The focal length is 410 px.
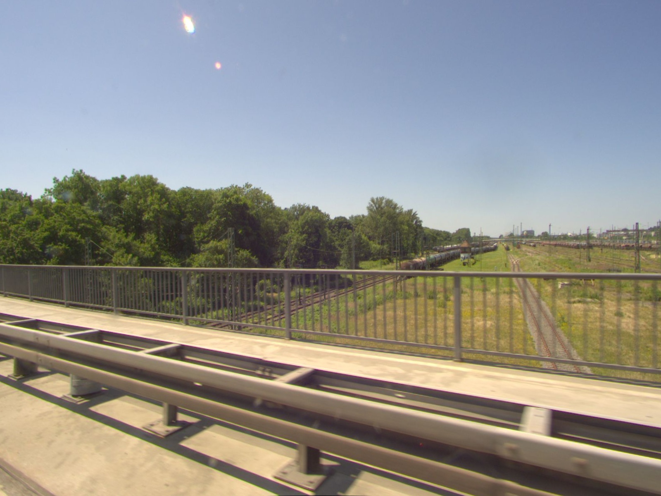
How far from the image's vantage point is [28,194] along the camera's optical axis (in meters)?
72.4

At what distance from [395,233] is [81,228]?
50377 millimetres

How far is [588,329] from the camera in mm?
44467

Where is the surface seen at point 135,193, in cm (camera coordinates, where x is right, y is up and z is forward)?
(-3784, 1007, 7769)

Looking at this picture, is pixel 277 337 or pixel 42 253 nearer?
pixel 277 337

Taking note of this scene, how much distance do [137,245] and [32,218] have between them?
47.5 ft

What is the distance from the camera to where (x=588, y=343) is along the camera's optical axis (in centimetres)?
3880

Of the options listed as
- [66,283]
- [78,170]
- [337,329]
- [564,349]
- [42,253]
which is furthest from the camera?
[78,170]

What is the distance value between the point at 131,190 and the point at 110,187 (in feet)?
12.5

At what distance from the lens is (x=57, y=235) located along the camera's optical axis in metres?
55.8

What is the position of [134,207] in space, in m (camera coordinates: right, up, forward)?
(-37.30, 7.37, 76.45)

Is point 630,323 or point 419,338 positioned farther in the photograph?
point 630,323

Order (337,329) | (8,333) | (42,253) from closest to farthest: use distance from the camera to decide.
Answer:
(8,333) < (337,329) < (42,253)

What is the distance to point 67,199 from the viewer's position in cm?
7263

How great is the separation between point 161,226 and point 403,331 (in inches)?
2079

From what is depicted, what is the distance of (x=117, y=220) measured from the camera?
242ft

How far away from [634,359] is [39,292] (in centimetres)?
3947

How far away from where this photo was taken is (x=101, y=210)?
75.9 m

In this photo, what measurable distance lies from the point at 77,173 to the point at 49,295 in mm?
74676

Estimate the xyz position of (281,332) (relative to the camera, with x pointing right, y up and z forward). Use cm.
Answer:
(-466, -778, 3868)

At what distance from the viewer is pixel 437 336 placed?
137 feet

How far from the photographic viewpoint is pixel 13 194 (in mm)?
69685

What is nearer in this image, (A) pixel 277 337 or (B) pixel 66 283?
(B) pixel 66 283
